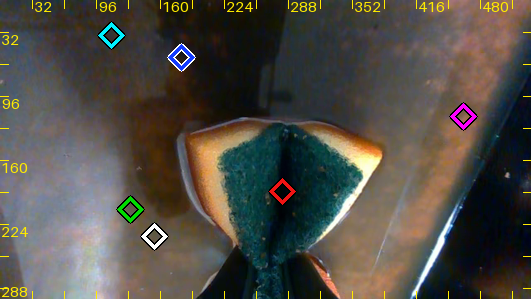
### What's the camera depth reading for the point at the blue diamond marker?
roughly 7.1 cm

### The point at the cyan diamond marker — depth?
roughly 6.6 cm

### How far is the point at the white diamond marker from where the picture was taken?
roughly 9.3 cm

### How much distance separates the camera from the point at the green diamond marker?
roughly 8.7 cm

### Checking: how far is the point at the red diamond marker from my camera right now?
roughly 7.5 cm

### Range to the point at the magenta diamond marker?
roughly 9.2 cm

